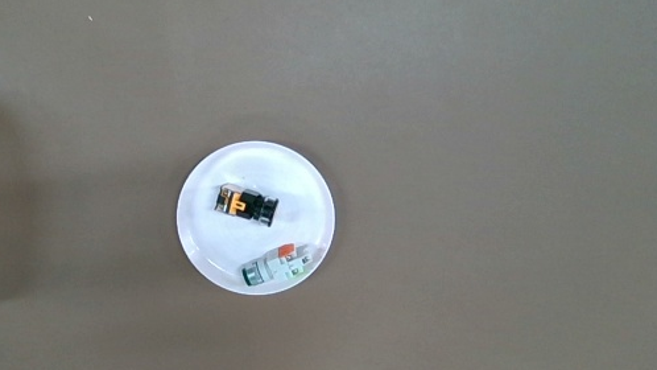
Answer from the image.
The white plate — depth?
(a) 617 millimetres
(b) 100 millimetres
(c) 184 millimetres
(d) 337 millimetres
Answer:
a
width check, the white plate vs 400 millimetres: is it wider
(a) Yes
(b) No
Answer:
b
